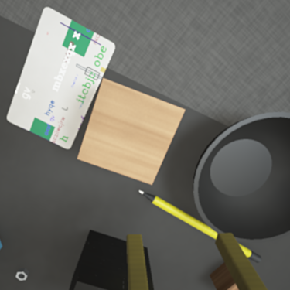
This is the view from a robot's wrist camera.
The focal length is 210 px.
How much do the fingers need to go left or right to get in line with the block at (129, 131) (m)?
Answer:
Close to 0.024 m left.
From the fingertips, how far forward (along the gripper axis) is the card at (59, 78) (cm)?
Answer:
Approx. 8.8 cm.
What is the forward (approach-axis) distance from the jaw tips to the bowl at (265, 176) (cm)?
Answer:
Roughly 6.8 cm.
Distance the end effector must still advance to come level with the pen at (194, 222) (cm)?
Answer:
Around 6.0 cm to go.
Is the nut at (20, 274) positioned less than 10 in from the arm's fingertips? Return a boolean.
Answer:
true
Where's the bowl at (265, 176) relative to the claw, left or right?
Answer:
Right, judging by the image.
